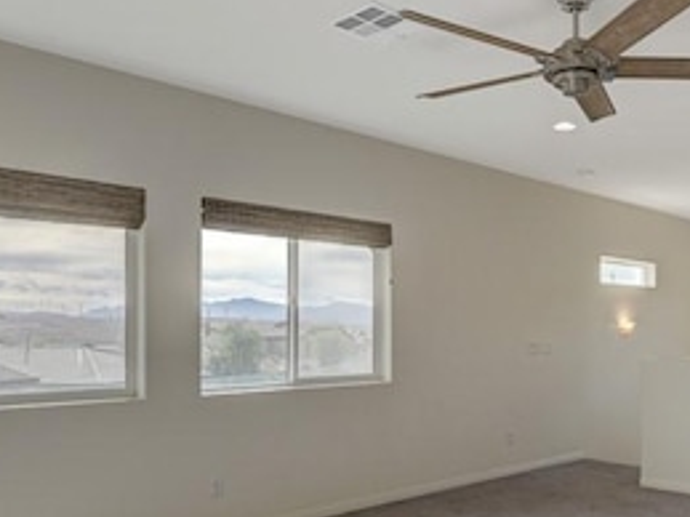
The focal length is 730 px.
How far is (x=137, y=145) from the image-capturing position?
4.76 metres

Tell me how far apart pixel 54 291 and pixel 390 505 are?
2786 millimetres

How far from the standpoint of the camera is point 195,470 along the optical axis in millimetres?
4741

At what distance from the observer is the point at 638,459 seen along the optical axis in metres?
7.23

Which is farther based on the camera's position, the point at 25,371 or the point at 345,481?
the point at 345,481

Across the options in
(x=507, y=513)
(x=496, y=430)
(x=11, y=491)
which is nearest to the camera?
(x=11, y=491)

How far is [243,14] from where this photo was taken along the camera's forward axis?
3.80m

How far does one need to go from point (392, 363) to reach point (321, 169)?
1.59m

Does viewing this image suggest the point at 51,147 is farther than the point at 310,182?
No

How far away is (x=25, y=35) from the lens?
4.30m

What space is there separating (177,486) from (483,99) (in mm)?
3115

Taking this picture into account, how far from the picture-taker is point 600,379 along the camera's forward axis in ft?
24.7

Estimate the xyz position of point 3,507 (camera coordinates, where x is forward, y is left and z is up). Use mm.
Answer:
(4090, 1723, -1326)

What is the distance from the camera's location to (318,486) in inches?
208

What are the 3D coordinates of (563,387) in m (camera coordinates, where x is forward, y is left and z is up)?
(7.11, -2.26, -1.33)

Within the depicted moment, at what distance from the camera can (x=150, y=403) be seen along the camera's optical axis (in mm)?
4625

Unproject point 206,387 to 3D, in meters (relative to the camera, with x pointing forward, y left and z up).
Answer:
(4.94, 0.85, -0.87)

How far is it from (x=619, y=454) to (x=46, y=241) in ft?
19.2

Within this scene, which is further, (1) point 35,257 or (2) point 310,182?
(2) point 310,182

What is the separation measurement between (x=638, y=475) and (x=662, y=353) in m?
2.75

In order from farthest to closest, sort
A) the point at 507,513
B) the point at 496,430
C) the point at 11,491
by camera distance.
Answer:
the point at 496,430, the point at 507,513, the point at 11,491

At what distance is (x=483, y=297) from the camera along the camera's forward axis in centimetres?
650

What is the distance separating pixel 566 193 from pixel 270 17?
14.8 feet
